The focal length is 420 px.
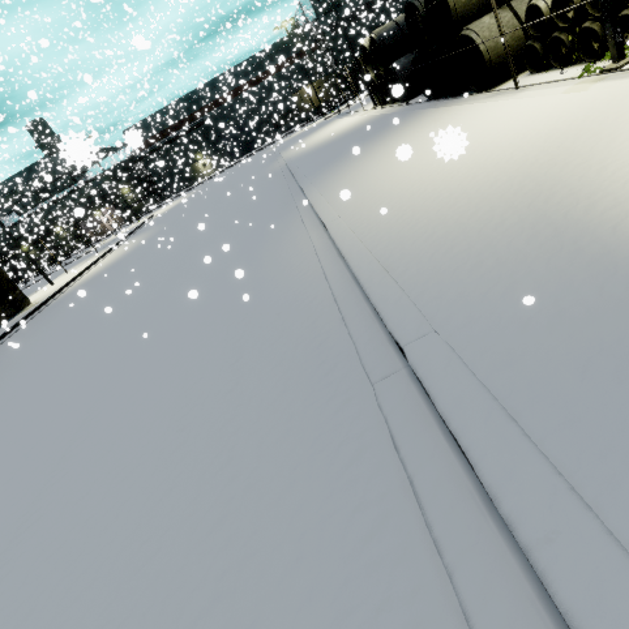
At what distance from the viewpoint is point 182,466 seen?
174 inches

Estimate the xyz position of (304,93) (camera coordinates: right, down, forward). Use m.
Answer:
(-1.18, -26.34, 47.83)

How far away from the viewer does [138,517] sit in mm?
4091

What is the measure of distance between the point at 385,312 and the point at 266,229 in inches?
329

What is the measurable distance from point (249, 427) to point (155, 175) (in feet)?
213

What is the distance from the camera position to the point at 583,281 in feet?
11.0

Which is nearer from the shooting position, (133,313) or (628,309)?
(628,309)

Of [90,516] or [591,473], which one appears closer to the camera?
[591,473]

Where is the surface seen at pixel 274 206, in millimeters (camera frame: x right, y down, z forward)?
(-1409, -3836, 14488)

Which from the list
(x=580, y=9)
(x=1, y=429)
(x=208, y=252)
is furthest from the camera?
(x=208, y=252)

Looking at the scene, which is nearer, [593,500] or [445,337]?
[593,500]

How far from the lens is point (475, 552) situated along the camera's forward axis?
2323 millimetres

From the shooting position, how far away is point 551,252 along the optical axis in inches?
152

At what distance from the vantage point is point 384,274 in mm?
5110

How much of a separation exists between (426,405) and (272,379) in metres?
2.12

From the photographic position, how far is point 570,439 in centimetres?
237

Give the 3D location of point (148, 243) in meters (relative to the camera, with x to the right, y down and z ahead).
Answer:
(-9.95, -4.32, 24.71)

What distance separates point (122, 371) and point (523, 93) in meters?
11.4

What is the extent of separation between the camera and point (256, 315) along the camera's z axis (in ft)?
22.6

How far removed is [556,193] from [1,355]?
61.6 ft

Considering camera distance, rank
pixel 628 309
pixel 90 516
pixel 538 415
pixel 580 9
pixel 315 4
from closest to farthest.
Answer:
1. pixel 538 415
2. pixel 628 309
3. pixel 90 516
4. pixel 580 9
5. pixel 315 4

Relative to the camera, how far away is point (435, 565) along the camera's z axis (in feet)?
8.06

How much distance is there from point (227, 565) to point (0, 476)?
5.36 meters
